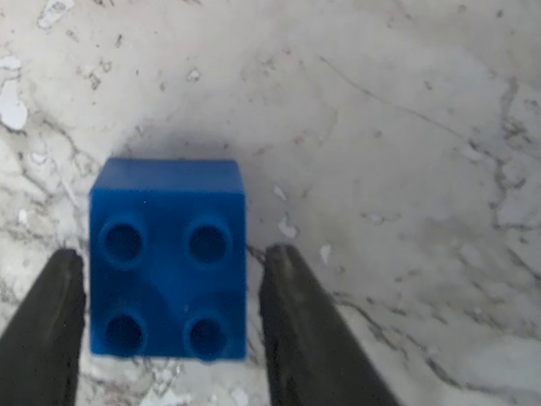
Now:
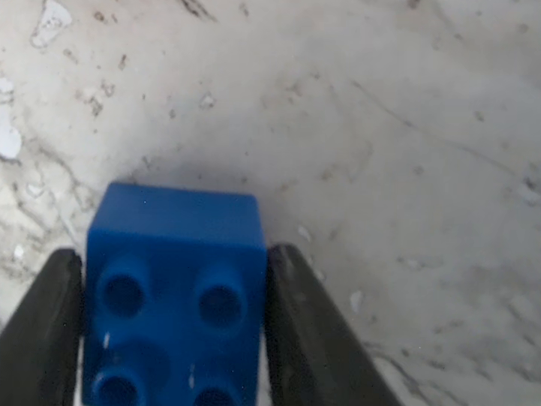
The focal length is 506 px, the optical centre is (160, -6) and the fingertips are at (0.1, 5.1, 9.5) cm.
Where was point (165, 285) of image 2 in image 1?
[160, 236]
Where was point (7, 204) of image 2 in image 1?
[13, 172]
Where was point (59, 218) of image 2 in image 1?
[60, 184]
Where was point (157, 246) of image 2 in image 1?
[152, 201]
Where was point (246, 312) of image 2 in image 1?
[231, 248]
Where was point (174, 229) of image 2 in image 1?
[166, 187]
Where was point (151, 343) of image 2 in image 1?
[150, 286]
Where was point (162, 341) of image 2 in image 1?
[159, 285]
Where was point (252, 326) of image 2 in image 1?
[237, 262]
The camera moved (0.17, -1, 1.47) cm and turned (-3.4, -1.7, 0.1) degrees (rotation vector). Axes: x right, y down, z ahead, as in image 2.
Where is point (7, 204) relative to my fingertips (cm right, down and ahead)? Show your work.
Same point in image 1: (13, 172)
Lens distortion: small
Without the rotation = (13, 172) rotated by (3.4, 1.7, -0.1) degrees = (32, 138)
Disparity in y = 138 - 204 = -66 px
Pixels from centre = 138 - (-6) = 144 px
Depth = (focal length * move down - pixels from centre * move ahead) / disparity = (506 * (-1) - 144 * 1.47) / (-66) = (-506 - 211.68) / (-66) = -717.68 / (-66) = 10.9 cm
Right of the camera ~ -3.3 cm
Down from the camera ~ 4.2 cm
From the fingertips = (right, down, depth) - fingertips = (-3.3, 4.2, 10.9) - (0.1, 5.1, 9.5) = (-3.4, -0.9, 1.4) cm
Would closing now pinch that exact spot? no
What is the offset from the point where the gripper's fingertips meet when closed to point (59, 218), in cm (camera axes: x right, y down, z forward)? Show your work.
Same point in image 1: (60, 184)
Lens distortion: small
Without the rotation = (60, 184) rotated by (3.4, 1.7, -0.1) degrees = (78, 150)
Disparity in y = 150 - 218 = -68 px
Pixels from centre = 150 - (-6) = 156 px
Depth = (focal length * move down - pixels from centre * move ahead) / disparity = (506 * (-1) - 156 * 1.47) / (-68) = (-506 - 229.32) / (-68) = -735.32 / (-68) = 10.8 cm
Right of the camera ~ -2.2 cm
Down from the camera ~ 4.5 cm
From the fingertips = (right, down, depth) - fingertips = (-2.2, 4.5, 10.8) - (0.1, 5.1, 9.5) = (-2.3, -0.6, 1.3) cm
Would closing now pinch that exact spot? maybe
